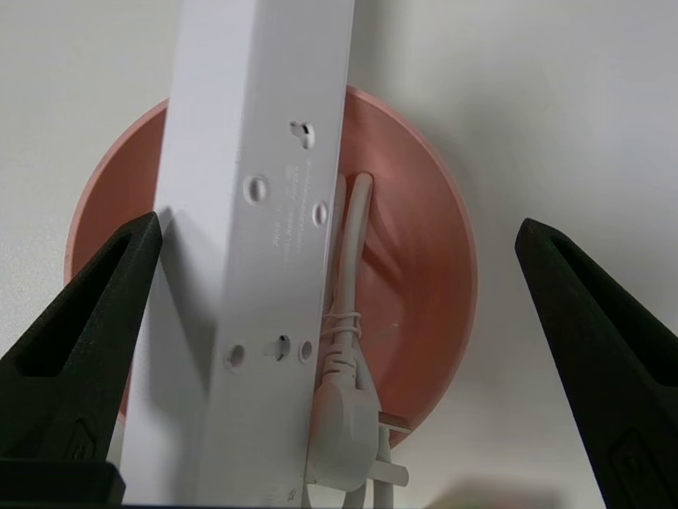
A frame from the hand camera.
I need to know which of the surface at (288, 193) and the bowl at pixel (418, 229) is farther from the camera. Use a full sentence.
Between the surface at (288, 193) and the bowl at pixel (418, 229), the object deeper in the scene is the bowl at pixel (418, 229).

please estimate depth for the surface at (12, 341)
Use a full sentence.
Looking through the camera, the surface at (12, 341) is about 22.3 centimetres away.

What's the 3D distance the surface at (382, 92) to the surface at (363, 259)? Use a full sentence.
The direct distance between the surface at (382, 92) and the surface at (363, 259) works out to 9.6 centimetres.

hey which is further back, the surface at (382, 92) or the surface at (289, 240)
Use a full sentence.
Checking the surface at (382, 92) against the surface at (289, 240), the farther from the camera turns out to be the surface at (382, 92).

